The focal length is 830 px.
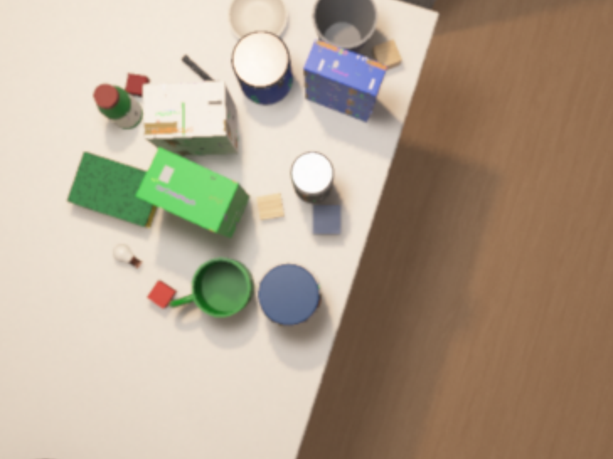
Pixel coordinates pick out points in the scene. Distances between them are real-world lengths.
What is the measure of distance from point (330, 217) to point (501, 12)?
46.06 inches

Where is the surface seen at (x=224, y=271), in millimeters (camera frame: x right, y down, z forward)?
(-109, 56, 1108)

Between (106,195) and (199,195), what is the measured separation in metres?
0.191

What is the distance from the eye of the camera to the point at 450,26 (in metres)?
2.027

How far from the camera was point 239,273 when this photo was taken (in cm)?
110.8

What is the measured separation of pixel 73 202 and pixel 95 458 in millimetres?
340

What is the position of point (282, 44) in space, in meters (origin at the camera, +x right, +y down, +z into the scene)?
(-0.030, -0.229, 1.016)

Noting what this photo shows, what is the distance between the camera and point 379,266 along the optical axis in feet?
6.558

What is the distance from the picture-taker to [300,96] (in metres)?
1.123

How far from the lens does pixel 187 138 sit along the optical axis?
0.981 meters

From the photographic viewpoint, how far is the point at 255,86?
101.6 centimetres

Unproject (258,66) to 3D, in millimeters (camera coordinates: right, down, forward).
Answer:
(-59, -202, 1015)

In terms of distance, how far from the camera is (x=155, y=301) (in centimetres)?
108.4

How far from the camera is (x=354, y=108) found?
41.60 inches

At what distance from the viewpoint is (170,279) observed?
1.113 metres
